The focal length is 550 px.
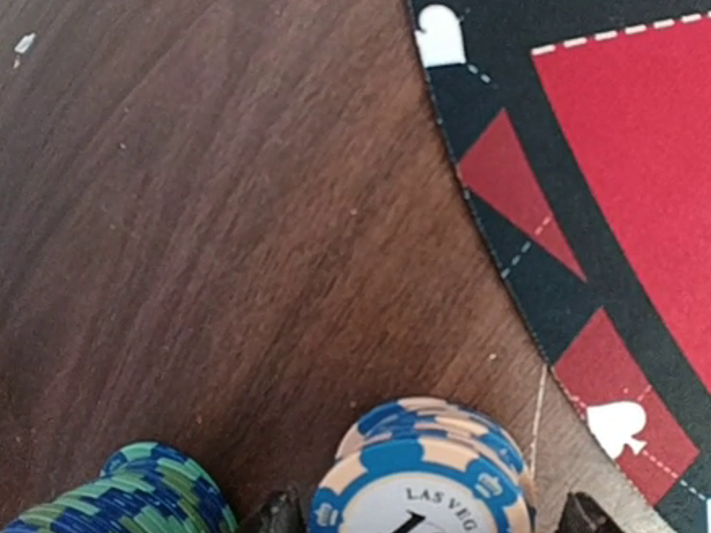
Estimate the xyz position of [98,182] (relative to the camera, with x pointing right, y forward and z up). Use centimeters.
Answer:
(-6.8, 13.3, 2.1)

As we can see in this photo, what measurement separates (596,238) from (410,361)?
48 millimetres

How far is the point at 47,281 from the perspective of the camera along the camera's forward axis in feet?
0.450

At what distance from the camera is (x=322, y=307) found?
0.398 ft

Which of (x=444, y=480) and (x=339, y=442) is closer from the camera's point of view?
(x=444, y=480)

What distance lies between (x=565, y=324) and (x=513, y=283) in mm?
14

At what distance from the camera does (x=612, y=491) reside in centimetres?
10.9

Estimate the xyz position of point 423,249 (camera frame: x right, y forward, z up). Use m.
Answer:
(0.015, 0.117, 0.004)

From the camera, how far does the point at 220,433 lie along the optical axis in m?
0.127

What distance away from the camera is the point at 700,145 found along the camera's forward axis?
0.333ft

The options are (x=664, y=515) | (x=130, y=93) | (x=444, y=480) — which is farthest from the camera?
(x=130, y=93)

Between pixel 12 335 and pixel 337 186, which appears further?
pixel 12 335

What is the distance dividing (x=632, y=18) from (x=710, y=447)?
101 mm

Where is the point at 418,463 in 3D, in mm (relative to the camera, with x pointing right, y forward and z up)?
(9, 79, -30)

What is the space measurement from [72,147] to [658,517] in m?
0.177

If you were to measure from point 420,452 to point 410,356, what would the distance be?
4.0 cm

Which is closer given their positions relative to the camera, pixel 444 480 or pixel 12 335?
pixel 444 480

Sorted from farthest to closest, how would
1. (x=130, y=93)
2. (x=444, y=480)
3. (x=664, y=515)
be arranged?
(x=130, y=93), (x=664, y=515), (x=444, y=480)

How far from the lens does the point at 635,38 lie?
0.104 meters

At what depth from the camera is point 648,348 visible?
105 mm

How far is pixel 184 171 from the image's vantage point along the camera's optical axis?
5.02 inches

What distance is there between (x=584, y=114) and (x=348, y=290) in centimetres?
6.4

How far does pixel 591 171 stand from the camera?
107mm
